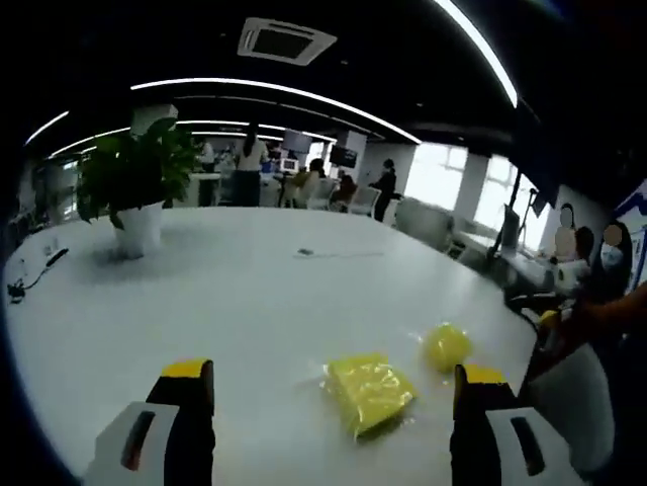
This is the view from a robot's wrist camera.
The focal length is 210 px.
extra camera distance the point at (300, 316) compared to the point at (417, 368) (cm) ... 6
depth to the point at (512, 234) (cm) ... 80
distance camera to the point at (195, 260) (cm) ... 41
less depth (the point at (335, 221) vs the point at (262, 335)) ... point at (262, 335)
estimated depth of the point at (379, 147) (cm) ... 567
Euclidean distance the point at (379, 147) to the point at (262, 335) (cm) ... 659
